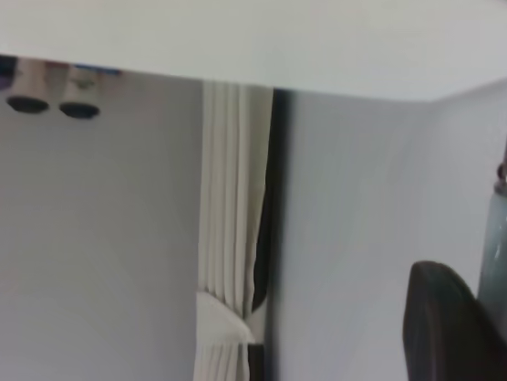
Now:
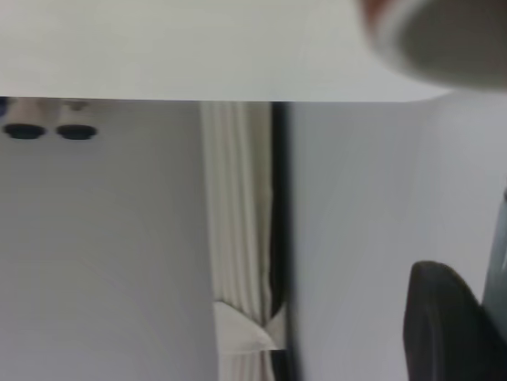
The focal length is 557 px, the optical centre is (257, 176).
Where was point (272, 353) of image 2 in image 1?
[249, 346]
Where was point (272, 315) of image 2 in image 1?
[253, 308]
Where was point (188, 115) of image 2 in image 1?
[190, 106]
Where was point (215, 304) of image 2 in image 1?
[198, 294]
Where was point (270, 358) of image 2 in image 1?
[247, 352]
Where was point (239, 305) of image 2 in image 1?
[222, 296]
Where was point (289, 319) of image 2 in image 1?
[270, 314]
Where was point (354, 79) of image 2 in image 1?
[358, 70]
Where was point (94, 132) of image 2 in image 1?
[96, 111]
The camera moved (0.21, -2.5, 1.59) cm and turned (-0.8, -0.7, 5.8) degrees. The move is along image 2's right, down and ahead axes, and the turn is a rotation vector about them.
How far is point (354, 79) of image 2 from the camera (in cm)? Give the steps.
Same point in image 1: (358, 70)
Lens distortion: small
With the camera's turn undone = (358, 70) rotated by (0.8, 0.7, -5.8) degrees = (354, 52)
Shift in y = 52 - 79 = -27 px
Pixels from centre = 52 - 176 = -124 px
Depth = (focal length × move down - pixels from centre × move ahead) / shift = (557 × (-2.5) - (-124) × 1.59) / (-27) = (-1392.5 - (-197.16)) / (-27) = -1195.34 / (-27) = 44.3 cm
